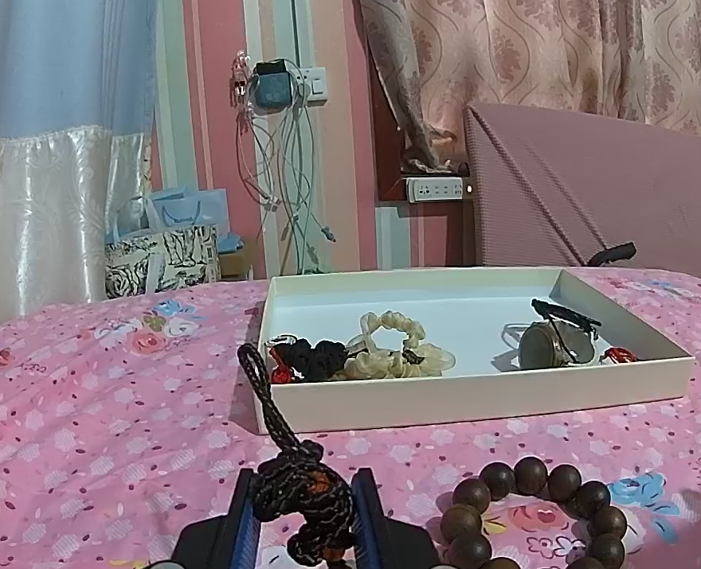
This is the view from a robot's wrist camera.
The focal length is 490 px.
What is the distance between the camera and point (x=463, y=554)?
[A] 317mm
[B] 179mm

B

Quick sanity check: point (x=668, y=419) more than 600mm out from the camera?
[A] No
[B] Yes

A

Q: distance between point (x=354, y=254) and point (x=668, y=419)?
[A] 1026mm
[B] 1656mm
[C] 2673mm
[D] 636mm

A

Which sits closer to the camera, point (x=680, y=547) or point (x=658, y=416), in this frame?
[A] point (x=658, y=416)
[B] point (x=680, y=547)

B

